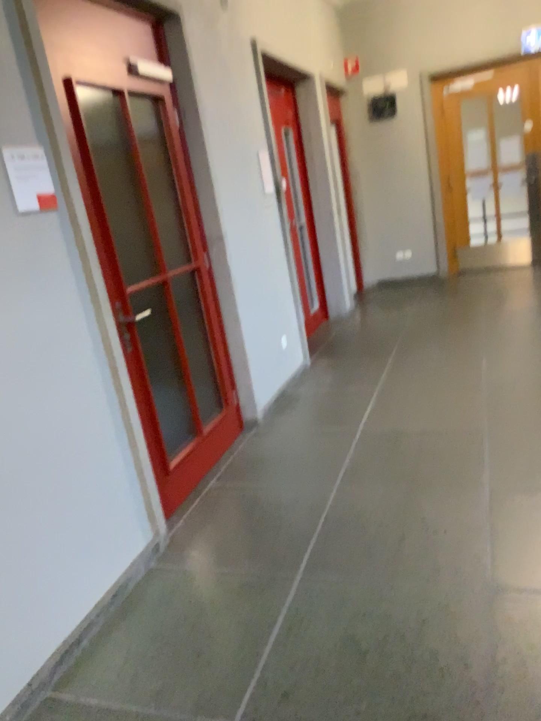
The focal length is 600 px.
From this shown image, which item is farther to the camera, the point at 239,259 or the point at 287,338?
the point at 287,338

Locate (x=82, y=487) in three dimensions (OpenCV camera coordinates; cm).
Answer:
(-69, 49, 219)

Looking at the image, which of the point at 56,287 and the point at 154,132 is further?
the point at 154,132

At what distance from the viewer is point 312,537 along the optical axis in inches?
96.3

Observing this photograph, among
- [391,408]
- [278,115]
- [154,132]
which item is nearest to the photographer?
[154,132]

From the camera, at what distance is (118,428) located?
244 cm

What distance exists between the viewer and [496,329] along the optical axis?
462cm

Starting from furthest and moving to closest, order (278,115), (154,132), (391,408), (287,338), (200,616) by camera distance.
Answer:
1. (278,115)
2. (287,338)
3. (391,408)
4. (154,132)
5. (200,616)

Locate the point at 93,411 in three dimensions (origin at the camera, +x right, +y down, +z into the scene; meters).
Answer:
(-0.67, 0.22, 2.28)

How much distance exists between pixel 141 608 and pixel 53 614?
330 millimetres

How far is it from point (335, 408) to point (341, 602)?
68.2 inches

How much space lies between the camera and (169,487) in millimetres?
2795

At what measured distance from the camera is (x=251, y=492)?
2896 millimetres

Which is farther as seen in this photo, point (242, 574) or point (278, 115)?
point (278, 115)

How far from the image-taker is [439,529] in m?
2.34

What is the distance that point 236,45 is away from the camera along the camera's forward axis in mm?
3998

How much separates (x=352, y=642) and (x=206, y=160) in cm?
257

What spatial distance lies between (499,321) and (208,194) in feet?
8.87

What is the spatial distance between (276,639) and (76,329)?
1.29m

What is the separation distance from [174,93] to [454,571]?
2675 mm

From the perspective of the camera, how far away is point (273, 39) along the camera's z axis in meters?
4.75

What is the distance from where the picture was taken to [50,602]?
199 cm

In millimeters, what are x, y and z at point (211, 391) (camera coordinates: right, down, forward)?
(-349, 235, 3592)
